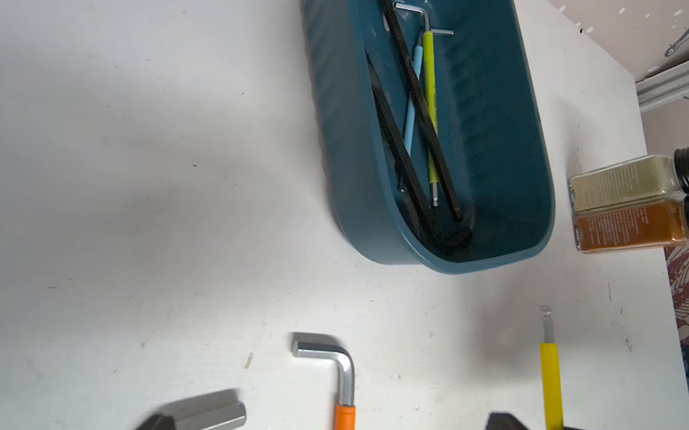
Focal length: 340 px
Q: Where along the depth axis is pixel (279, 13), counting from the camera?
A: 233 mm.
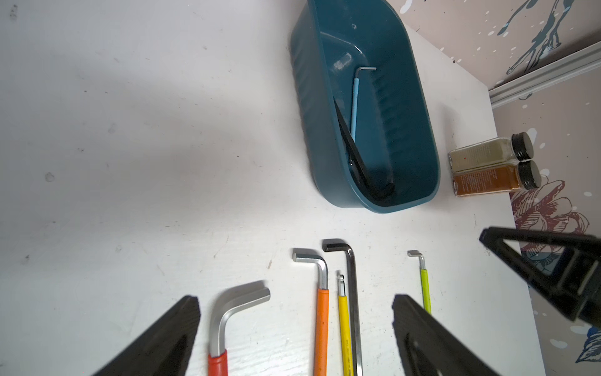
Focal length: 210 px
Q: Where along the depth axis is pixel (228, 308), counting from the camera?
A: 169 mm.
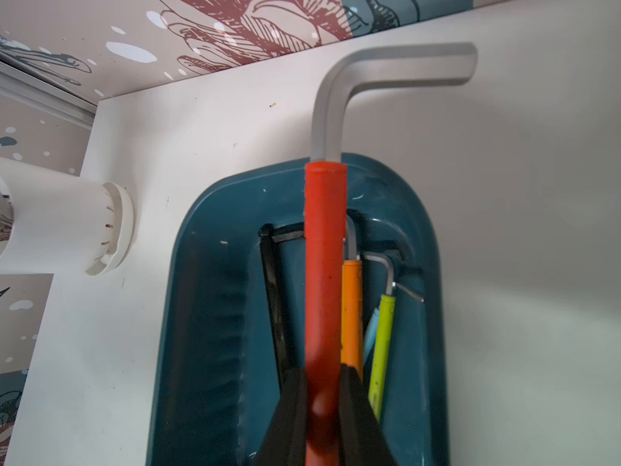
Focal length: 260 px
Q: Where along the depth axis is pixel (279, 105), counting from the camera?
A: 243 mm.
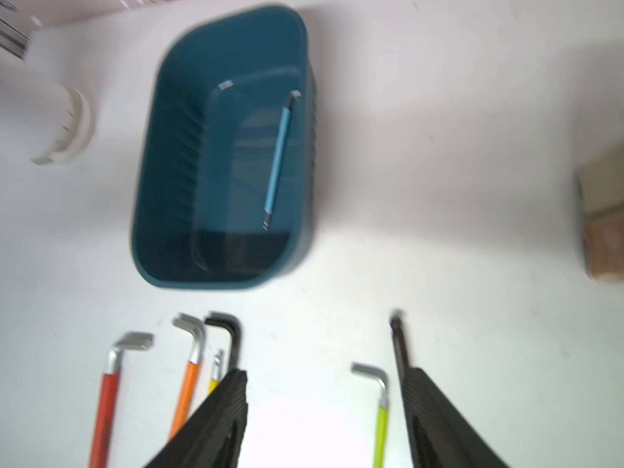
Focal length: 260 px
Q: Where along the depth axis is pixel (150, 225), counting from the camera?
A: 253 mm.
